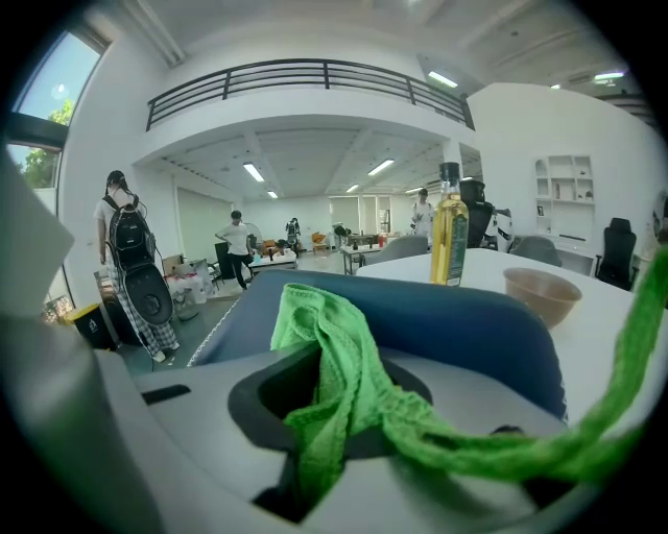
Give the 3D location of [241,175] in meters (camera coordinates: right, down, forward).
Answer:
(-2.526, -2.421, 3.619)

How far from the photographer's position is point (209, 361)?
0.156m

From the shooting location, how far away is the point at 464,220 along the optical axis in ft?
0.648

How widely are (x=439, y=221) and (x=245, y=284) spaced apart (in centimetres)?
349.6

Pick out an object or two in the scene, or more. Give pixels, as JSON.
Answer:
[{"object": "cloth", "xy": [335, 355]}]

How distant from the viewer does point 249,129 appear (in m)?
1.722

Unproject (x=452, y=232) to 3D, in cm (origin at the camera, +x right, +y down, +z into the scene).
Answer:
(18.0, -4.8, 20.3)

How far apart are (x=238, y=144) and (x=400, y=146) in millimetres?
3274

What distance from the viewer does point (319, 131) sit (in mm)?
2254

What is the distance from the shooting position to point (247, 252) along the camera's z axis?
2853mm

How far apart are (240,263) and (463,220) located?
10.795ft

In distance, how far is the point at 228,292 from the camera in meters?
2.948

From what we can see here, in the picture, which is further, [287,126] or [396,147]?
[396,147]

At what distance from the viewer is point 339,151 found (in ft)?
10.207

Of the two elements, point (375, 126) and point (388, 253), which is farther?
point (375, 126)

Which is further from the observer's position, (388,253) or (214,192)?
(214,192)

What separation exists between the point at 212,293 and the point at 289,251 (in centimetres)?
225.8

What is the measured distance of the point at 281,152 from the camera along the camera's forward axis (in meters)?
2.847
